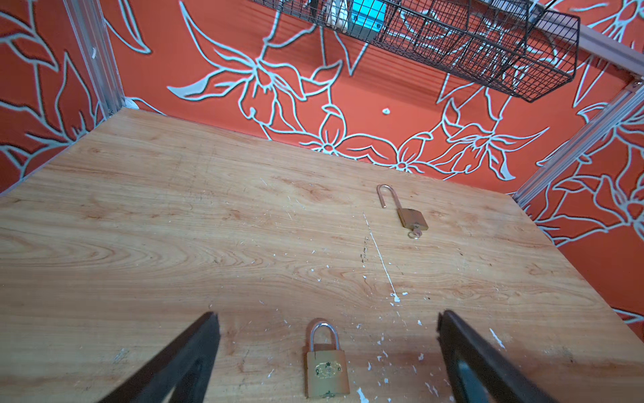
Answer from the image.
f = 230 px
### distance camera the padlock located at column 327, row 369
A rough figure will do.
10 inches

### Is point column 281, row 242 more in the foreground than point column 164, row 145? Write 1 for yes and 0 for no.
1

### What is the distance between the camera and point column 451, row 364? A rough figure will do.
3 inches

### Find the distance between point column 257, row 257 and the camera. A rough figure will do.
14 inches

